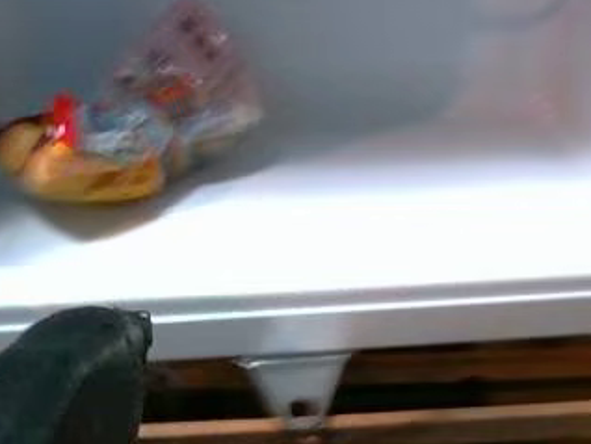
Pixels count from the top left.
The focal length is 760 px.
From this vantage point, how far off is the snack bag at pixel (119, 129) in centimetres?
35.7 cm
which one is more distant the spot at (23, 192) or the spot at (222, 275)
the spot at (23, 192)
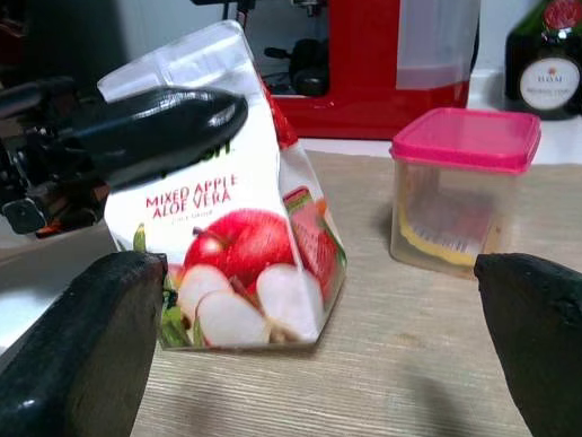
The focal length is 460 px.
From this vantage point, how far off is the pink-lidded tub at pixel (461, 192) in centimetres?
21.8 cm
